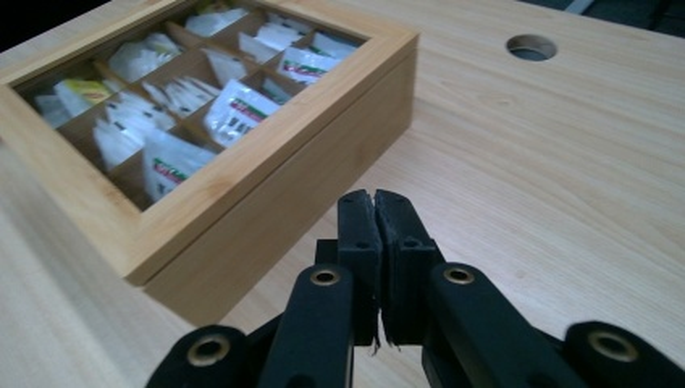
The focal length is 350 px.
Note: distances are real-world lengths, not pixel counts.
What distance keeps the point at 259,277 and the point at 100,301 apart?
0.364 feet

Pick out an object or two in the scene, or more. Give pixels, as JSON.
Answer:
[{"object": "glass-lidded wooden tea box", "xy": [267, 194]}]

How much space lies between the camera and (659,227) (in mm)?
234

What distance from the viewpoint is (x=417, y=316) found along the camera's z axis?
79 millimetres

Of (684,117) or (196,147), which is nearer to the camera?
(196,147)

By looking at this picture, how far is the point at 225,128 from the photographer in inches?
9.07

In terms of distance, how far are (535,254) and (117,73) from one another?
0.35 meters

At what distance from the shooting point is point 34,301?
24.2 centimetres

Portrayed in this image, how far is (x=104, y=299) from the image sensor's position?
23.8 cm

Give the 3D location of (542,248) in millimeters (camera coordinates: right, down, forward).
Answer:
(133, 36, 233)

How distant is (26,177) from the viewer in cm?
31.4

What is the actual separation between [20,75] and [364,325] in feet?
0.99

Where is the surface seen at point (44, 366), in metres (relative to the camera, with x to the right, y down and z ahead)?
(-0.184, 0.107, 0.216)

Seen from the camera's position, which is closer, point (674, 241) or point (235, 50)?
point (674, 241)

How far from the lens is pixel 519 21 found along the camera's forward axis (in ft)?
1.29

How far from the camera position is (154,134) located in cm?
21.1

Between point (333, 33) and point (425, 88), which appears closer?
point (333, 33)

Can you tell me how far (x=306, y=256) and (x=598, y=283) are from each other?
186mm
